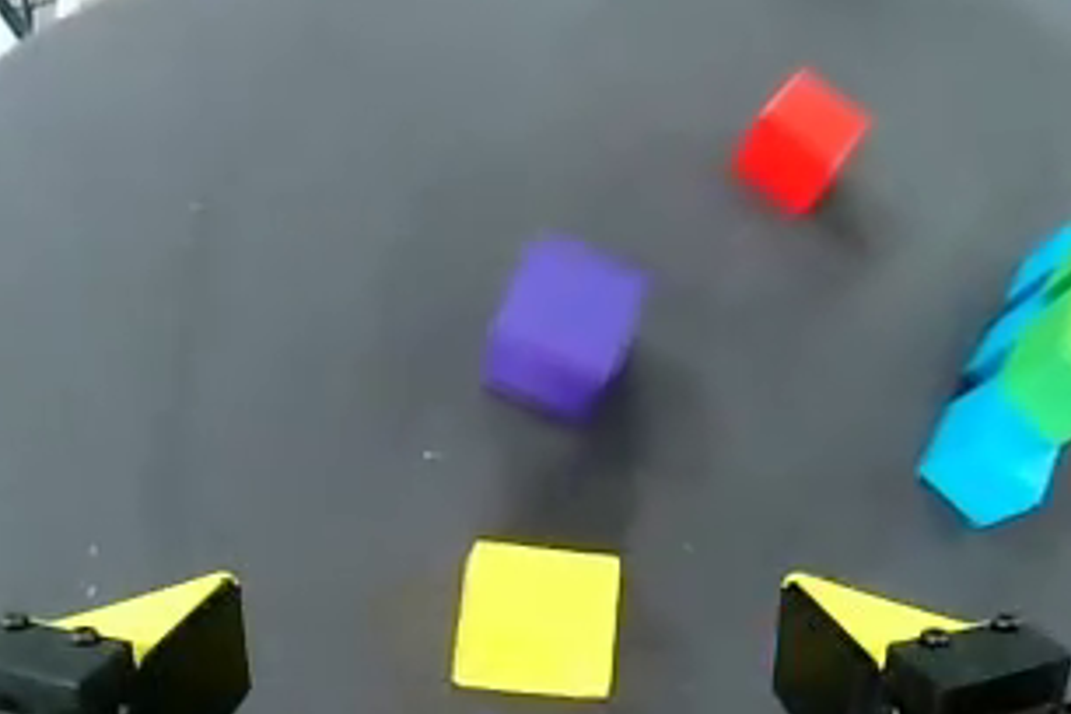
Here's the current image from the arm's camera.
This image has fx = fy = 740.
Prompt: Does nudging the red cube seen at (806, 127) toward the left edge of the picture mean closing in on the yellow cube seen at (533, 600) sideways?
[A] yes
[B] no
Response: A

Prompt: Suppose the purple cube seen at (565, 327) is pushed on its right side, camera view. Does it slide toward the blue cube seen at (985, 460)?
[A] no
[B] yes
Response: A

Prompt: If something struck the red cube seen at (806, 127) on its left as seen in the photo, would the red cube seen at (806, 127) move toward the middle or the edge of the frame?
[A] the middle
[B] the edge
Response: B

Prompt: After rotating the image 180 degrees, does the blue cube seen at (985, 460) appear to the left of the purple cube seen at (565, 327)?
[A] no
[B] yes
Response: B

